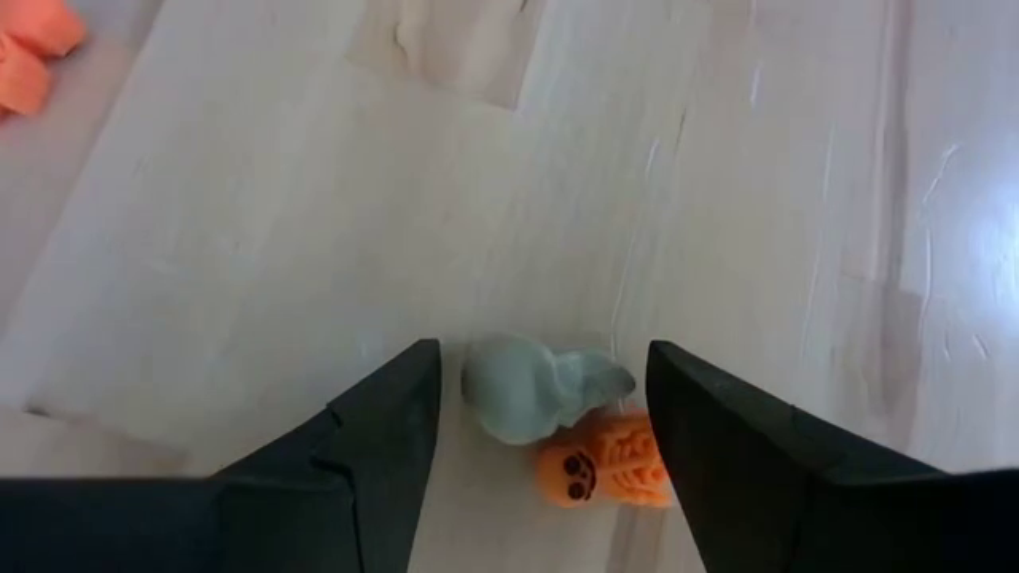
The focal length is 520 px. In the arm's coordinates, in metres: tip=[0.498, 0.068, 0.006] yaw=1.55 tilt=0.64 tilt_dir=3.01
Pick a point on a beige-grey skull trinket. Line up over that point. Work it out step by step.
Beige-grey skull trinket: at (538, 390)
Going straight down, the gripper lands at: (555, 371)
Gap right in the picture ≈ -0.006 m
Gap up in the picture ≈ -0.005 m
Picture right, in the arm's axes = (cos(yaw), sin(yaw)) = (cos(1.55), sin(1.55)) = (0.021, 1.000)
Picture up, in the arm's axes = (-sin(yaw), cos(yaw)) = (-1.000, 0.021)
Move = gap right · picture right + gap up · picture up = -0.006 · (0.021, 1.000) + (-0.005) · (-1.000, 0.021) = (0.005, -0.006) m
New position = tip + move = (0.498, 0.068) + (0.005, -0.006) = (0.503, 0.062) m
Length of the move = √(0.005² + (-0.006)²) = 0.008 m
Lined up before moving (within 0.02 m)? 0.008 < 0.02, so yes
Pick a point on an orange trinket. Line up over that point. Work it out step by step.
Orange trinket: at (613, 463)
Going straight down, the gripper lands at: (555, 371)
Gap right in the picture ≈ 0.010 m
Gap up in the picture ≈ -0.019 m
Picture right, in the arm's axes = (cos(yaw), sin(yaw)) = (cos(1.55), sin(1.55)) = (0.021, 1.000)
Picture up, in the arm's axes = (-sin(yaw), cos(yaw)) = (-1.000, 0.021)
Move = gap right · picture right + gap up · picture up = 0.010 · (0.021, 1.000) + (-0.019) · (-1.000, 0.021) = (0.019, 0.010) m
New position = tip + move = (0.498, 0.068) + (0.019, 0.010) = (0.517, 0.078) m
Length of the move = √(0.019² + 0.010²) = 0.021 m
Lined up before moving (within 0.02 m)? 0.021 ≥ 0.02, so no
